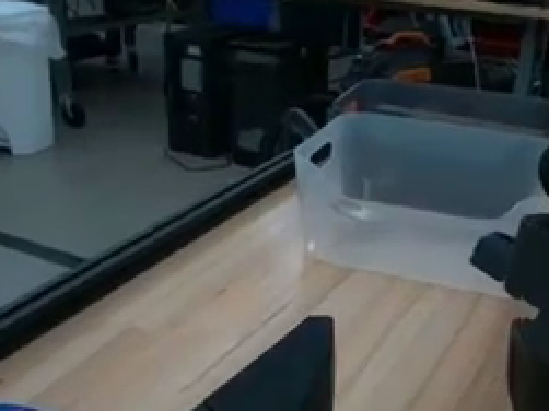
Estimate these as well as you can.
What's the depth of point 42,208 in this frame? Measure in m. Digits only. -> 2.64
From this vantage point, how far off is point 5,296? Measure in m. Digits only. -> 2.06
How far back from the lens is point 250,108? Measure in m. Digits only. -> 3.06
Is point 169,125 in front of point 305,363, as seen from the camera? -> nope
